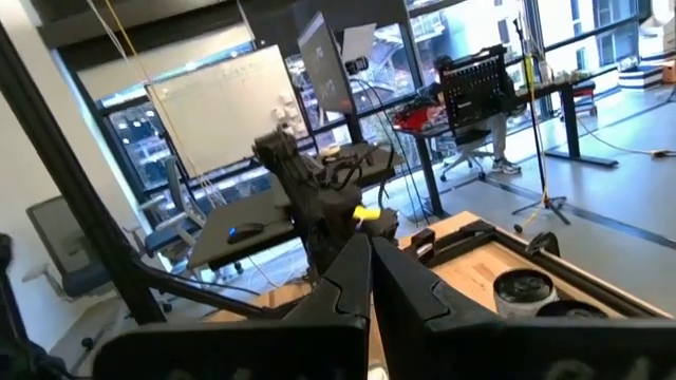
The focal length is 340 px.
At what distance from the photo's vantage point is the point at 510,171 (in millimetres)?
3349

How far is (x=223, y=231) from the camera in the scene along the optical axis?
49.69 inches

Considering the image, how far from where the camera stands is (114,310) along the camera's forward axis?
10.167 ft

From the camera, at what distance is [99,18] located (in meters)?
2.932

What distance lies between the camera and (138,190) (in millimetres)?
3322

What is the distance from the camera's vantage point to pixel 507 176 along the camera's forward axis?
128.71 inches

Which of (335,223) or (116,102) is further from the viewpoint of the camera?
(116,102)

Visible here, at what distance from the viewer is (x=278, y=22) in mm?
3354

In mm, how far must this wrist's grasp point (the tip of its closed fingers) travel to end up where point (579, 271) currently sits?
642

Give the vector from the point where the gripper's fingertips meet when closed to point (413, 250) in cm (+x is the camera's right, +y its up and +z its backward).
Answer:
(9.7, -7.6, -42.6)

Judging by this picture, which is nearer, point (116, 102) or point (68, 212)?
point (68, 212)

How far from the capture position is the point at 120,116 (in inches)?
126.07

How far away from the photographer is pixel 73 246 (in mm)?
2704

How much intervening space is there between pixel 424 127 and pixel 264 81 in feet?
5.245

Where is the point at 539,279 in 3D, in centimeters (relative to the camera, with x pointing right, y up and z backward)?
(19.3, -8.8, -33.6)

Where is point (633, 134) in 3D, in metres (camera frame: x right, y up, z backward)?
(2.762, 0.535, -3.240)

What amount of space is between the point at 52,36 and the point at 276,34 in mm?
1924

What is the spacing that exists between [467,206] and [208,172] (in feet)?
7.846

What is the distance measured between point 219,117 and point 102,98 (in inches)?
43.28

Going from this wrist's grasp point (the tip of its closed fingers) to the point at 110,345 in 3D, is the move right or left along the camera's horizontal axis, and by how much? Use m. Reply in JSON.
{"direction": "left", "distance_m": 0.034}

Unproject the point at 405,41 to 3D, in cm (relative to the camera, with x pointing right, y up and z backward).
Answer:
(63.8, 156.8, -359.3)

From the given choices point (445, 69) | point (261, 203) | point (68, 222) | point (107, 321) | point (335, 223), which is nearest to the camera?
point (335, 223)

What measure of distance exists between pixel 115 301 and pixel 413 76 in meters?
3.780

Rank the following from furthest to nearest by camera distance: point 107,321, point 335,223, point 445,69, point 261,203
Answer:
point 107,321 > point 445,69 > point 261,203 > point 335,223

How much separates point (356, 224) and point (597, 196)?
2.689 meters

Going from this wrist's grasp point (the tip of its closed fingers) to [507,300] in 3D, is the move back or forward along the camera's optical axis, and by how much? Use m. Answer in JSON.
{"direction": "forward", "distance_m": 0.217}

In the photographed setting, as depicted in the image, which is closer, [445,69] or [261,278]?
[445,69]
